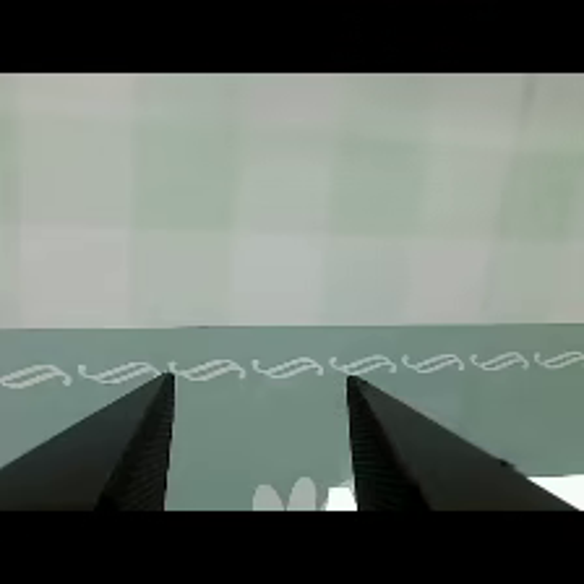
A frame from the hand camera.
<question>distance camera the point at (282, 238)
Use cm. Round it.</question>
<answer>about 25 cm</answer>
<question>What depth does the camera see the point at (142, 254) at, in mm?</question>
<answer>about 240 mm</answer>
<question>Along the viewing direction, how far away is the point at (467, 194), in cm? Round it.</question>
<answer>about 27 cm</answer>
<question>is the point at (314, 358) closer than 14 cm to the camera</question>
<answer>no</answer>
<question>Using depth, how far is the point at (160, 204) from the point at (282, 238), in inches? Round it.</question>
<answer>about 2 in</answer>
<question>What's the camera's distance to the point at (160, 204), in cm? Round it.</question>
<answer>about 24 cm</answer>
